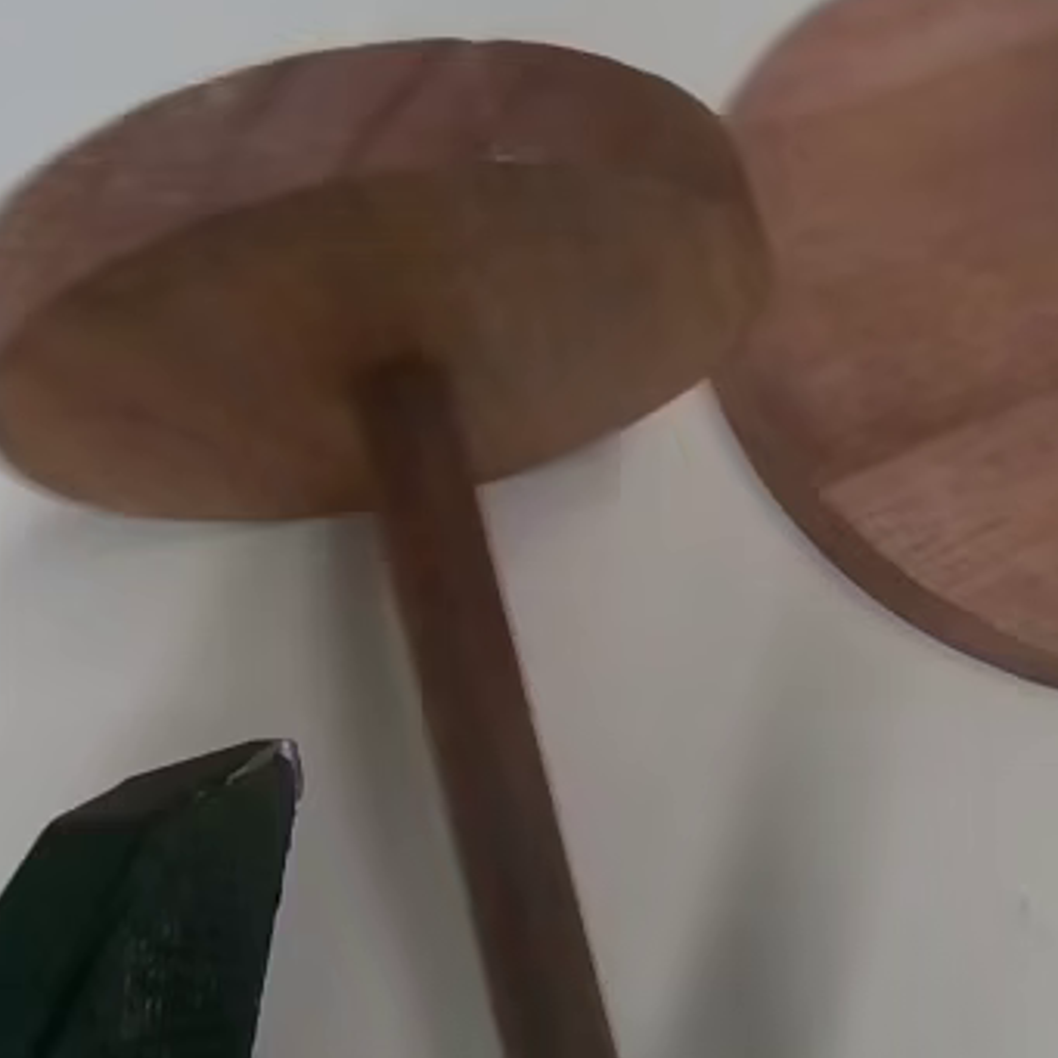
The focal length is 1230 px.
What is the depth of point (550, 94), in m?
0.11
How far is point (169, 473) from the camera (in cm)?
15.1
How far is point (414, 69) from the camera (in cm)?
10.5
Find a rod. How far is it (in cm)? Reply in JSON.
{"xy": [507, 910], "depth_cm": 12.8}
